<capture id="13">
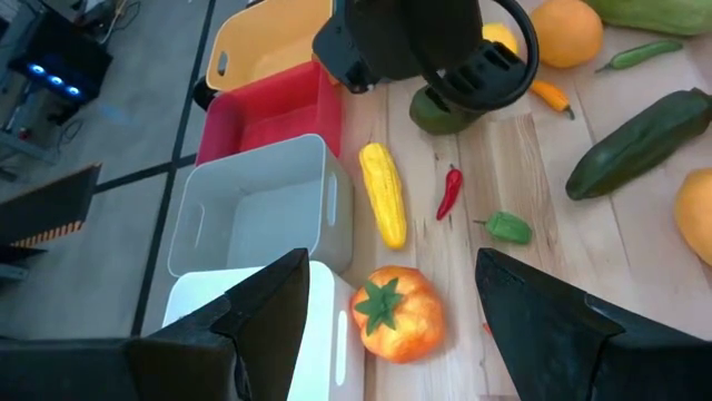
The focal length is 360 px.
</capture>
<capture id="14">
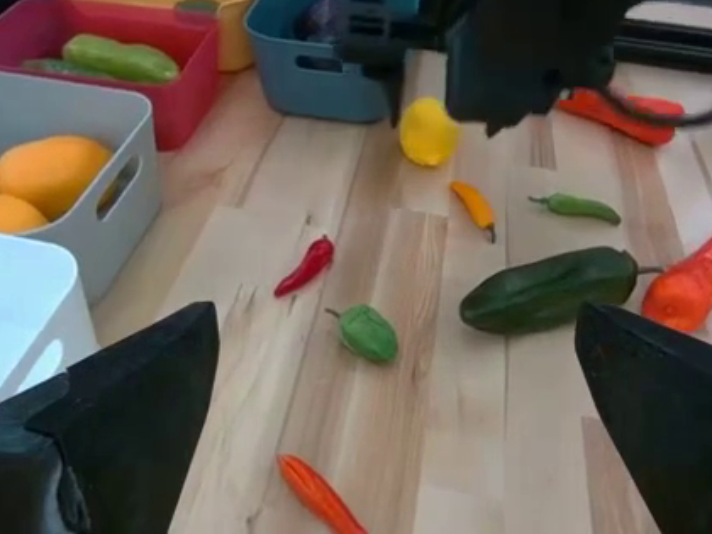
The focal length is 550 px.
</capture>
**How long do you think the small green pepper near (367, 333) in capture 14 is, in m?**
0.04 meters.

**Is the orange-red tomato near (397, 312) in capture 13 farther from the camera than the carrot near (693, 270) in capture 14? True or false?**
False.

